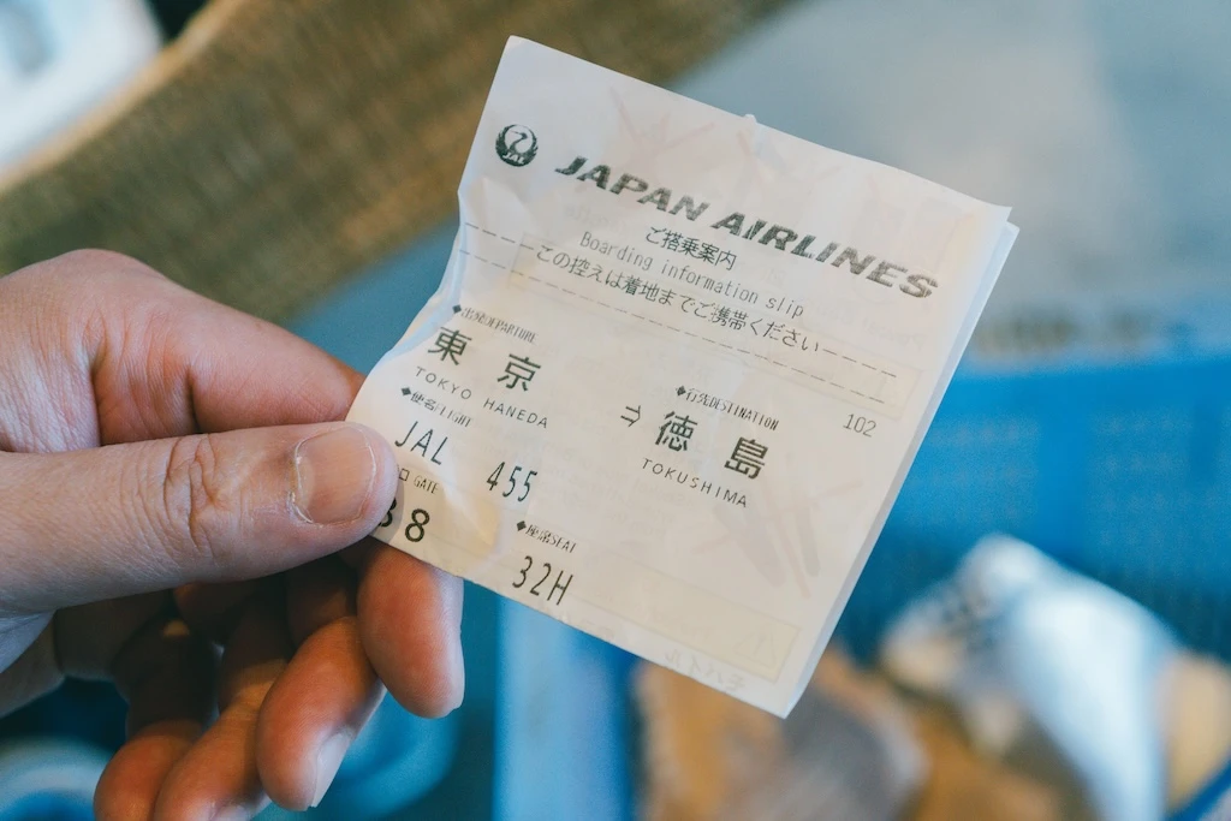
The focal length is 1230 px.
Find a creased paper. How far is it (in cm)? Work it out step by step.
Location: (675, 368)
Opposite edges: (586, 629), (754, 122)
Apparent size = √((754 − 586)² + (629 − 122)²) = 534 px
Real size ≈ 8.1 cm
Distance = focal length × real size / apparent size = 1230 × 8.1 / 534 = 18.7 cm
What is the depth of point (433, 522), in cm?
18.7
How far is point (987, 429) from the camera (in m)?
0.275
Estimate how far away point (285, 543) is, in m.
0.189
